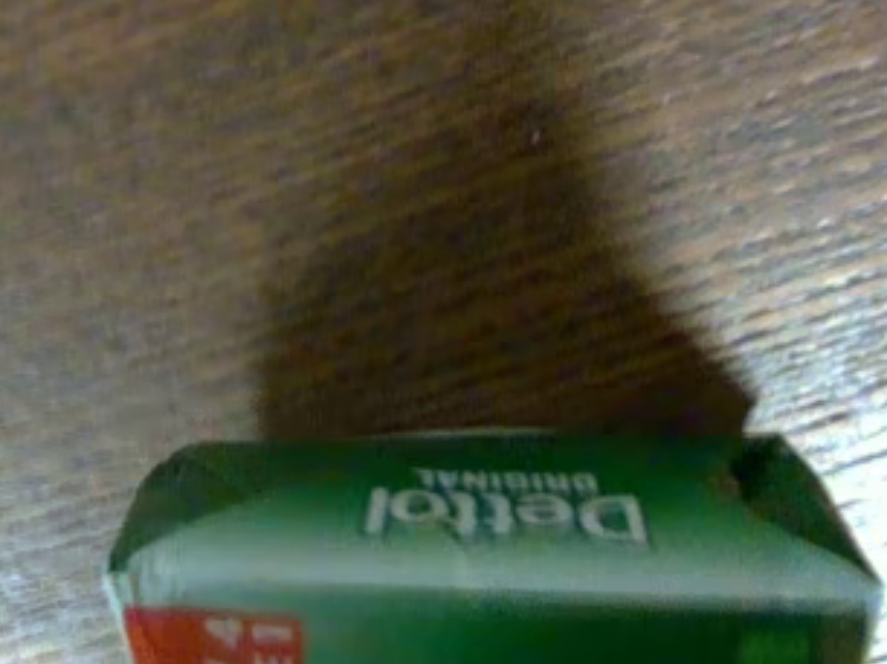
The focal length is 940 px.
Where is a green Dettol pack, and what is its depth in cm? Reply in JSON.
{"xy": [500, 642], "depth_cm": 6.1}
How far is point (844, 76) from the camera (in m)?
0.07
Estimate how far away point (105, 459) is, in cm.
9.1
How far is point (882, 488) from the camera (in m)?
0.09
